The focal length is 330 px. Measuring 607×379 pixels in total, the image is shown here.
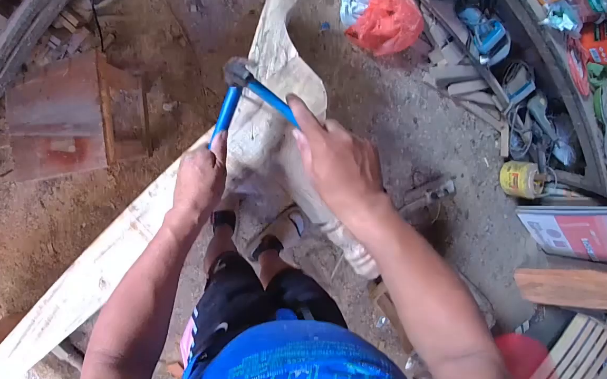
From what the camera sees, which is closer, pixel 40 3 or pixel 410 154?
pixel 40 3

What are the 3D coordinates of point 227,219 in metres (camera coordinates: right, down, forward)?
(-0.260, 0.102, 1.087)

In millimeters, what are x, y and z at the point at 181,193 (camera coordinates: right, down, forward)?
(-168, 5, 425)

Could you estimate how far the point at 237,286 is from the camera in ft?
2.107

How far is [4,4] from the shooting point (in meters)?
0.597

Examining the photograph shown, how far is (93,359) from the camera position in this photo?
25.8 cm

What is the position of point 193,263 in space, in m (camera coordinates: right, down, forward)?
(-0.440, 0.305, 1.242)

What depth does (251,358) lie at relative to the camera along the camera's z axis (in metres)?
0.324

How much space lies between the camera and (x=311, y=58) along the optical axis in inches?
44.39

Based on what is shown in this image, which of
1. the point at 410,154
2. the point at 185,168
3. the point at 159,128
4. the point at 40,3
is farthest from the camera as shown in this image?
the point at 410,154

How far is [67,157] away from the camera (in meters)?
0.619

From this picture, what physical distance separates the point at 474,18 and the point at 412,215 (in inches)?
32.89

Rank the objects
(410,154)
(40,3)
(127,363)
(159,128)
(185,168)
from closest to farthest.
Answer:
(127,363), (185,168), (40,3), (159,128), (410,154)

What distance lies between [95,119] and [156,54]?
0.535 meters

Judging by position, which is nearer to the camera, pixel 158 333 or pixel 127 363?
pixel 127 363

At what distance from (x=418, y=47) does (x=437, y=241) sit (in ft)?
2.719

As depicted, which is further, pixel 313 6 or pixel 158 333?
pixel 313 6

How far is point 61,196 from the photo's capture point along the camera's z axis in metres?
1.038

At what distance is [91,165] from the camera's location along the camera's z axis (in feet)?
2.079

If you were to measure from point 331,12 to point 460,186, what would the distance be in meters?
0.901

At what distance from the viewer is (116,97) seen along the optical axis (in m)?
1.014

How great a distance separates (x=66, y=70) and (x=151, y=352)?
26.10 inches

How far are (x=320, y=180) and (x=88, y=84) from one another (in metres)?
0.591
